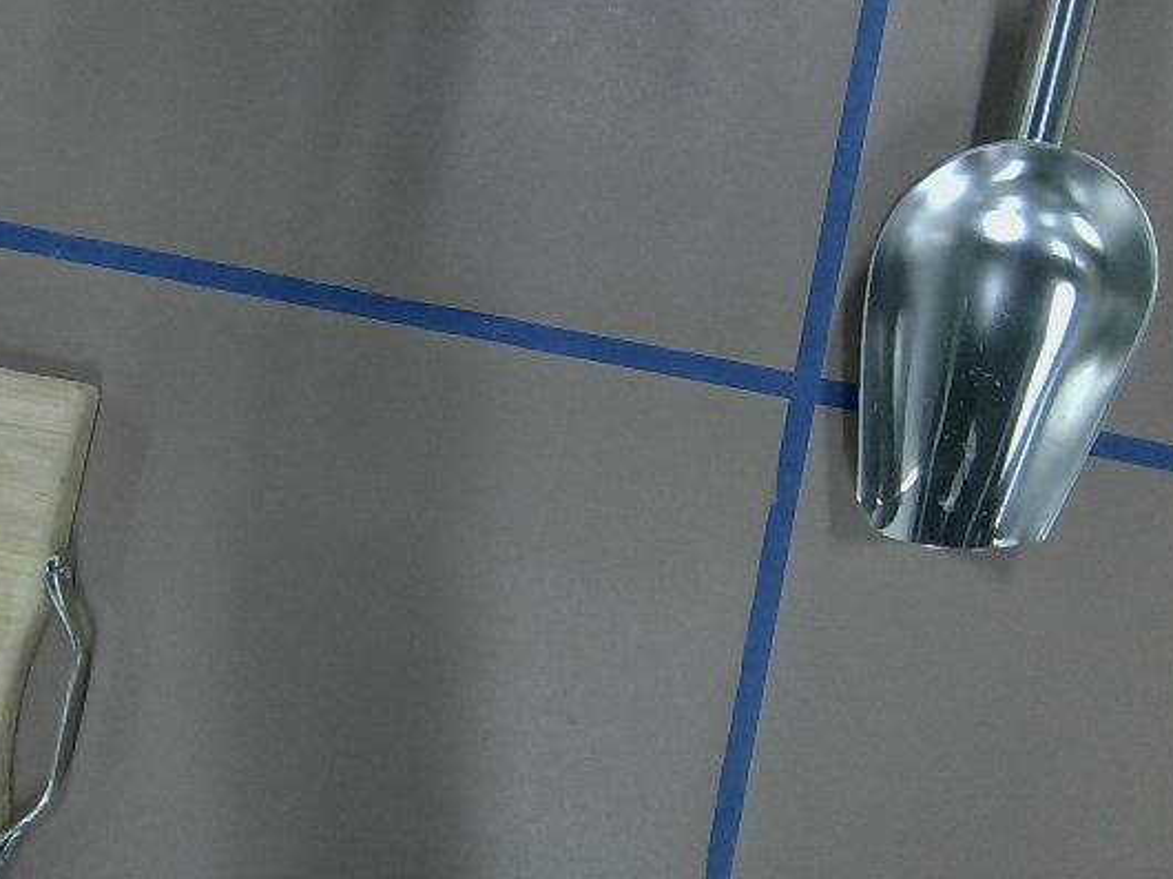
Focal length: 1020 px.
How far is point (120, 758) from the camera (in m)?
0.378
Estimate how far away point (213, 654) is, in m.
0.381
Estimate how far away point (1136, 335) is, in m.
0.350
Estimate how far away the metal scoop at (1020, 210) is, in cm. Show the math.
Physical size ≈ 8.2 cm
Edges: (934, 170), (1157, 274)
Size in pixels = √((1157 - 934)² + (274 - 170)²) = 246 px
Distance from the camera = focal length · physical size / size in pixels = 1020 · 8.2 / 246 = 34.0 cm
